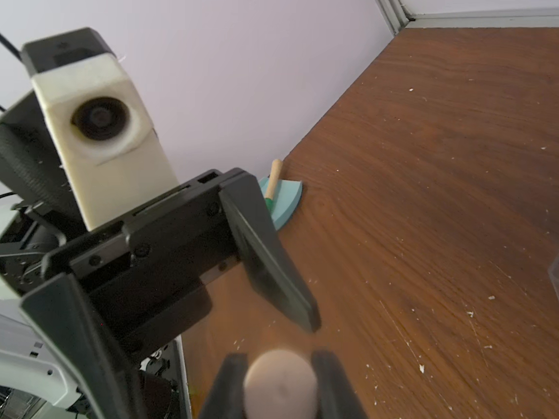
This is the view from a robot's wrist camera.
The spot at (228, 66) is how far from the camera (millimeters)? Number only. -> 622
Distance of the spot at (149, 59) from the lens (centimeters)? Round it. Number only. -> 56
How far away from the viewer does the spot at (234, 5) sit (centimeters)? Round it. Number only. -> 58
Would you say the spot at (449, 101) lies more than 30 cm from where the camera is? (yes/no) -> Yes.
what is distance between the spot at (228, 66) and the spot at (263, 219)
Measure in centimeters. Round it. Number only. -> 54
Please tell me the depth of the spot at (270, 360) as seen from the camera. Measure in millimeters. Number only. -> 96
